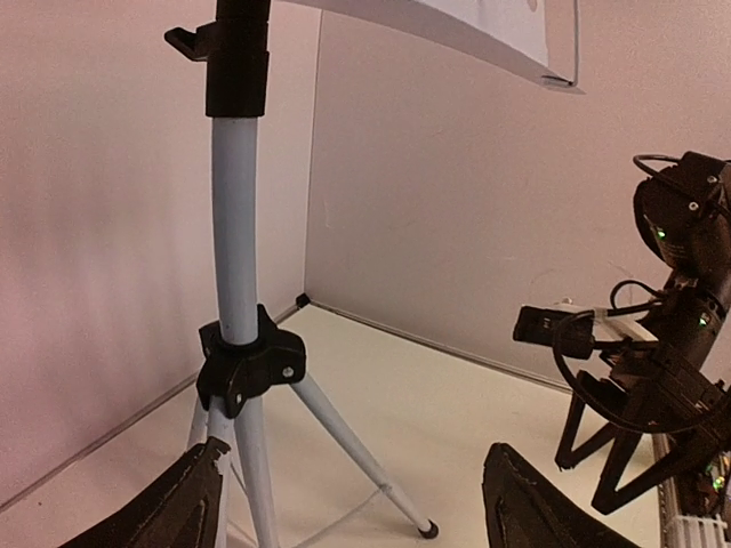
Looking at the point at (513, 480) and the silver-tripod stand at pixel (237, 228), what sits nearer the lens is the point at (513, 480).
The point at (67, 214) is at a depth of 13 in.
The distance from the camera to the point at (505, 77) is 20 in.
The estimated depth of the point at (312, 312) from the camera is 31 in.
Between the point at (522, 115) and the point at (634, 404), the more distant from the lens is the point at (522, 115).
